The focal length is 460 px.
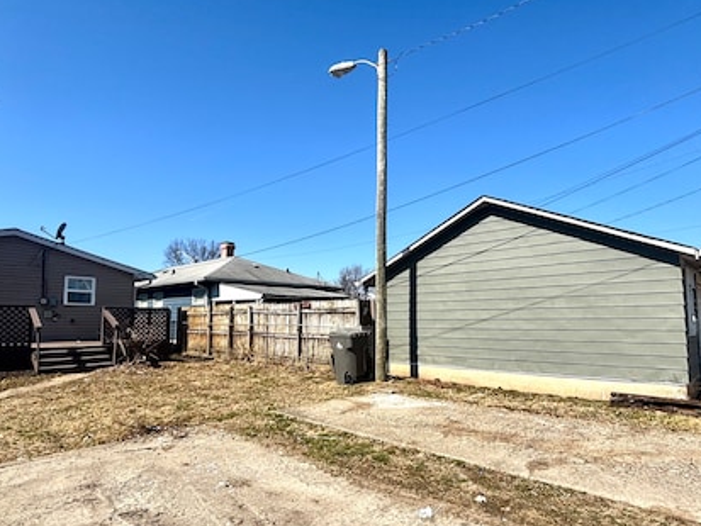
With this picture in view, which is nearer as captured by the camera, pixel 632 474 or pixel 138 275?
pixel 632 474

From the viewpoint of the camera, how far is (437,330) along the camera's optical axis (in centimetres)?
1139

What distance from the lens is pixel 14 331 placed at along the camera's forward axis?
12544 mm

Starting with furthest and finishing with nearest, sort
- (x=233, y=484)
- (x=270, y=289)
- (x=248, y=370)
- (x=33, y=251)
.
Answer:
(x=270, y=289) > (x=33, y=251) > (x=248, y=370) > (x=233, y=484)

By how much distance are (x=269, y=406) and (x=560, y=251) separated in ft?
21.6

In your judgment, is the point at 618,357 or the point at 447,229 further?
the point at 447,229

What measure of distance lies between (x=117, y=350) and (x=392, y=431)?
10.6m

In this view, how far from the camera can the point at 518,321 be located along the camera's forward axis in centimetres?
1003

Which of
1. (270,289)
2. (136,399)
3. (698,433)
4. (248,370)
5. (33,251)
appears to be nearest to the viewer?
(698,433)

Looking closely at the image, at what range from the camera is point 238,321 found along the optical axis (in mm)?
15347

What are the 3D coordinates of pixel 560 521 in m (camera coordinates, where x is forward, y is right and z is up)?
(3.50, 1.62, -2.01)

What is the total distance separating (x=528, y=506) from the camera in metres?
3.79

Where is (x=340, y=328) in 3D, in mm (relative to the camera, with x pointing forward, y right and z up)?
(12028, -283, -1741)

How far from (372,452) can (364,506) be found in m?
1.58

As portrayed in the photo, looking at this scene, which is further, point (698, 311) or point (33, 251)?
point (33, 251)

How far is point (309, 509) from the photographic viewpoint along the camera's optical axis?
3737 millimetres

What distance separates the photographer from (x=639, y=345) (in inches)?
337

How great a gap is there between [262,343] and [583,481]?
37.0 ft

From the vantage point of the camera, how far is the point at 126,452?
17.6 ft

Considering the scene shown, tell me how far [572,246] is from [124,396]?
9465mm

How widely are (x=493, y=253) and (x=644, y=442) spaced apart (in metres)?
5.42

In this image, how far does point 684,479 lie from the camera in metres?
4.49

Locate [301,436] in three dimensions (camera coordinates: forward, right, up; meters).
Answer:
(6.05, -0.66, -2.34)
